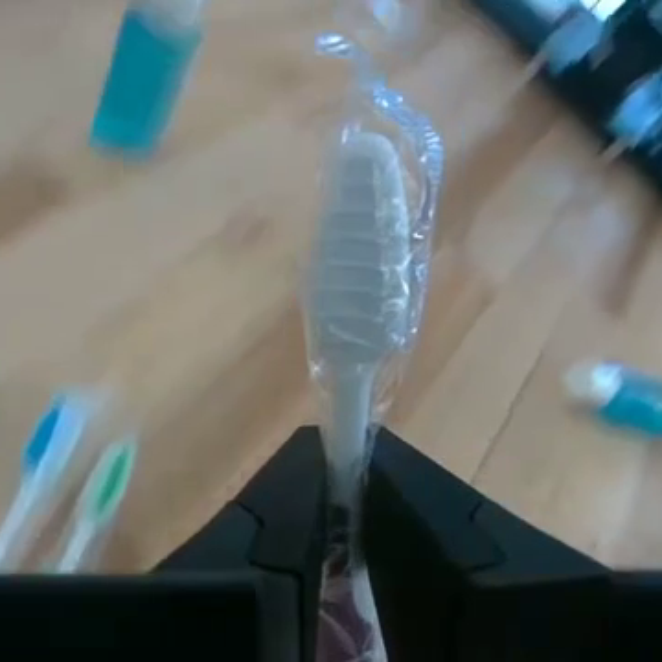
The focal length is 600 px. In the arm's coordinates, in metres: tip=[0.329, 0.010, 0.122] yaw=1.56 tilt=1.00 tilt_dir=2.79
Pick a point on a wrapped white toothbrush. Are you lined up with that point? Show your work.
Wrapped white toothbrush: at (353, 276)
Going straight down, the gripper lands at: (145, 570)
Error right in the image ≈ -0.017 m (measured parallel to the ground, though from here the point appears right of the landing spot)
Error up in the image ≈ 0.010 m
Image right, in the arm's axes = (cos(yaw), sin(yaw)) = (cos(1.56), sin(1.56)) = (0.011, 1.000)
Image up, in the arm's axes = (-sin(yaw), cos(yaw)) = (-1.000, 0.011)
Move = error right × image right + error up × image up = -0.017 × (0.011, 1.000) + 0.010 × (-1.000, 0.011) = (-0.010, -0.017) m
Goal = tip + move = (0.329, 0.010) + (-0.010, -0.017) = (0.319, -0.007) m
Length of the move = √((-0.010)² + (-0.017)²) = 0.01972 m
Lined up (within 0.02 m)? 0.01972 < 0.02, so yes
